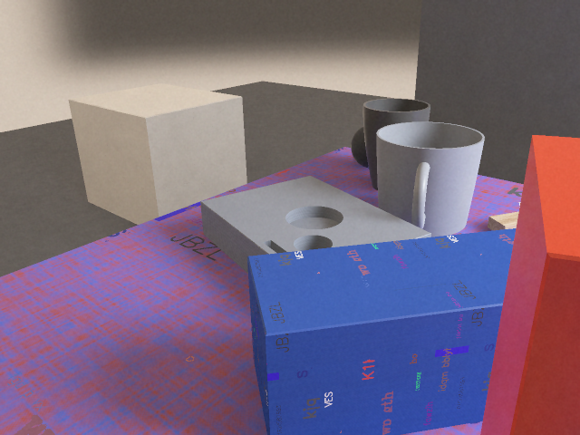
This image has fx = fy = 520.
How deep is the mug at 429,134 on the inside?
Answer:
8 cm
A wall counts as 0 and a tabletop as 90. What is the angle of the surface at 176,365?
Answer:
90°
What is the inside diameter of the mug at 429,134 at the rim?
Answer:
9 cm
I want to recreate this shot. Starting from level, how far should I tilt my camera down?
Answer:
24°
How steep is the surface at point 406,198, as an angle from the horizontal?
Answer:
85°
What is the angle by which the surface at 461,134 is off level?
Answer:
87°
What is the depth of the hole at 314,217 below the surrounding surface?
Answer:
1 cm
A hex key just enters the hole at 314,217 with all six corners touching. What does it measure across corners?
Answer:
5 cm
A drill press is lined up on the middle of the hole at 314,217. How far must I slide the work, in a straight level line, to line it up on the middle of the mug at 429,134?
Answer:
13 cm
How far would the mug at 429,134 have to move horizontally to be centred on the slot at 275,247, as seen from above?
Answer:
19 cm
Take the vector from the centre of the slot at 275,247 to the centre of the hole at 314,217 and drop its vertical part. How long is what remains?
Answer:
6 cm
